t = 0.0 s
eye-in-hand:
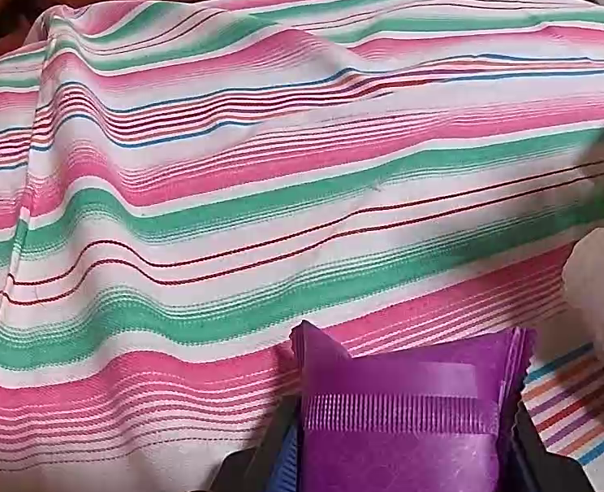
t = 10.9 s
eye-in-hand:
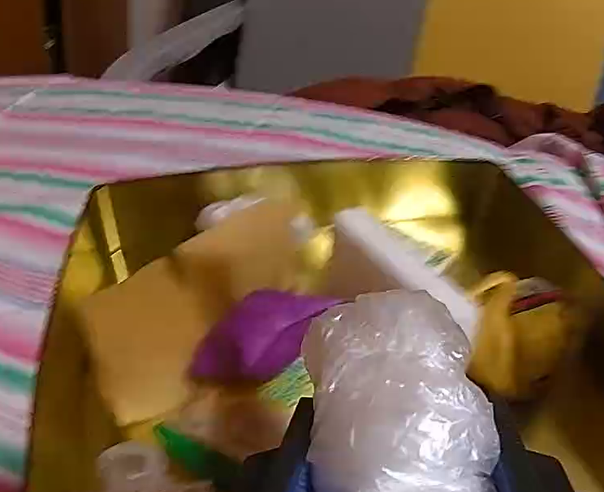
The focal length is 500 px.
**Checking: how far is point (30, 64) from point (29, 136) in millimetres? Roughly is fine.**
~725 mm

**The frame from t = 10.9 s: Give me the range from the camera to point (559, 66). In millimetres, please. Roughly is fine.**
~855 mm

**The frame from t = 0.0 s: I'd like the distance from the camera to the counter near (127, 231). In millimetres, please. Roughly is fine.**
~157 mm

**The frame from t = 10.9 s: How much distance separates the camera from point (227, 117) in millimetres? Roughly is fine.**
~488 mm

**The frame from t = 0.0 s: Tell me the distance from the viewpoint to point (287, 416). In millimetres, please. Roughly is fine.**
~101 mm

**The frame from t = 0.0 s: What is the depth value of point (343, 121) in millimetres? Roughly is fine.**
~213 mm

